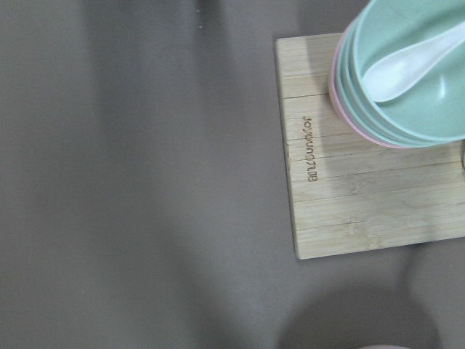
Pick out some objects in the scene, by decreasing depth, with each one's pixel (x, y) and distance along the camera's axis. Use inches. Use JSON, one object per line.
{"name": "wooden cutting board", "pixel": [349, 193], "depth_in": 14.4}
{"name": "pink bowl", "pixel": [336, 102], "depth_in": 12.0}
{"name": "light green bowl", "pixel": [433, 110], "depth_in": 11.8}
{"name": "white spoon", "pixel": [394, 74], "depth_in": 11.6}

